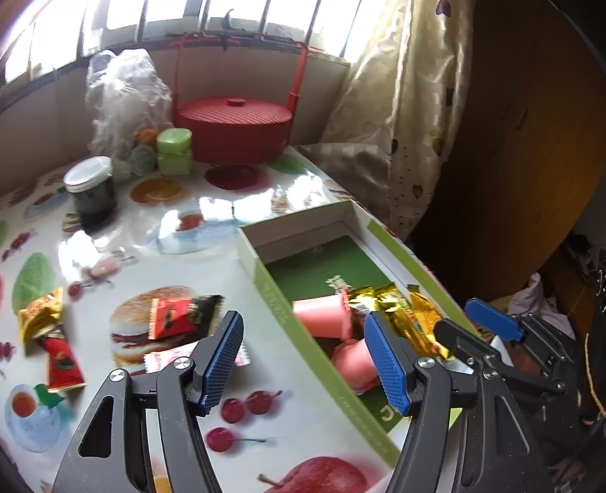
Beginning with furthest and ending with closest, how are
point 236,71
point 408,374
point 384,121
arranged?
1. point 384,121
2. point 236,71
3. point 408,374

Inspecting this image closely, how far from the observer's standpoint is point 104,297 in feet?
0.52

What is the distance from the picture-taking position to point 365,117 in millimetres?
619

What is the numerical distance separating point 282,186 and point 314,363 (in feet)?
0.83

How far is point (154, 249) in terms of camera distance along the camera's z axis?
0.21 meters

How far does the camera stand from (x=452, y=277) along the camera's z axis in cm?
83.6

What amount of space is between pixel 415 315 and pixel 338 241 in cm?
12.4

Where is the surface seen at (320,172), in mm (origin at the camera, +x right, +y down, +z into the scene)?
(31, -131, 402)

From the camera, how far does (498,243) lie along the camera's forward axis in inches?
25.71

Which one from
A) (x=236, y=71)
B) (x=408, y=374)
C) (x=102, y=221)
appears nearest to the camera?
(x=408, y=374)

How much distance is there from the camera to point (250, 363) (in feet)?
0.53

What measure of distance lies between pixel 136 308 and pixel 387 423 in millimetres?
233

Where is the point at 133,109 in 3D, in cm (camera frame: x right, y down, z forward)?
(-24.9, -20.6, 23.9)

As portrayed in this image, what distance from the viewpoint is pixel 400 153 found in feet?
1.81

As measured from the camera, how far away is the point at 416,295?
19.1cm

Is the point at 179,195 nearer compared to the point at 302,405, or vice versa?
the point at 302,405

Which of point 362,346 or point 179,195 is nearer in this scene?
point 362,346

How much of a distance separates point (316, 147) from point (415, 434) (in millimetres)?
673

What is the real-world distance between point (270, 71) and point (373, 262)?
0.52 metres

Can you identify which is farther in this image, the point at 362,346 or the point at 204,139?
the point at 204,139

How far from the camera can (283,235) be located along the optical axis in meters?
0.25

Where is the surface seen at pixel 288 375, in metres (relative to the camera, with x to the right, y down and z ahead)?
(-0.011, 0.098, 0.161)

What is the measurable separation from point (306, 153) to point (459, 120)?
45.4cm
